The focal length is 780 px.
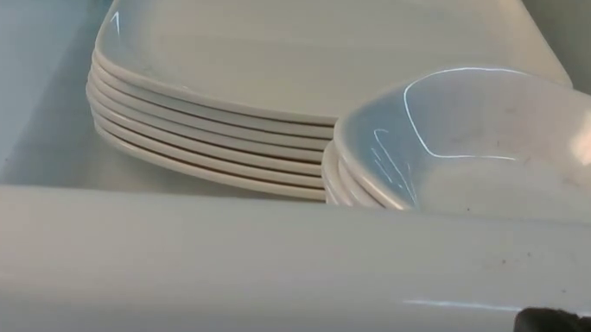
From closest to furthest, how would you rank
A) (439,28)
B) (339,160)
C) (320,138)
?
(339,160) < (320,138) < (439,28)

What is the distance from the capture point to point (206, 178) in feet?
1.223

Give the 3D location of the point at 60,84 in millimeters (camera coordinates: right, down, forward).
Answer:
(-144, -50, 475)

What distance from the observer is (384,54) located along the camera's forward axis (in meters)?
0.463

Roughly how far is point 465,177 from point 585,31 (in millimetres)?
223

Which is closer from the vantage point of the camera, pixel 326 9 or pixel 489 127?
pixel 489 127

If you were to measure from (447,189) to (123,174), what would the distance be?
0.590ft

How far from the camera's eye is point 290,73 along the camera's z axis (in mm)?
439

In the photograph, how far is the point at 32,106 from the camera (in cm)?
44.6

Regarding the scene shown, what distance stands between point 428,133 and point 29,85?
244 mm

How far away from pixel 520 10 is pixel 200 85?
8.00 inches

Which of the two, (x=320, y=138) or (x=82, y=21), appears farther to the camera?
(x=82, y=21)

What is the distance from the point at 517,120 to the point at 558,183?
31mm

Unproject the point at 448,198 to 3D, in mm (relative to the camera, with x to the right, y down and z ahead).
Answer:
(59, 13, 302)

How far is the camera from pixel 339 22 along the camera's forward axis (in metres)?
0.491

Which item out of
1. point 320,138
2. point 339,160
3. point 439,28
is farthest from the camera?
point 439,28

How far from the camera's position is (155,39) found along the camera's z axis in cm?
45.2

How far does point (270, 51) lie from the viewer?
457mm

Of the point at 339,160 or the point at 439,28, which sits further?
the point at 439,28

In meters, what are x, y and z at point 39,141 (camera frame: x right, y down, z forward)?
(-0.140, -0.013, 0.424)

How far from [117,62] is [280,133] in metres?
0.112

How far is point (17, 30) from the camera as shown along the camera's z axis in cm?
42.4

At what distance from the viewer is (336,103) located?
0.414m
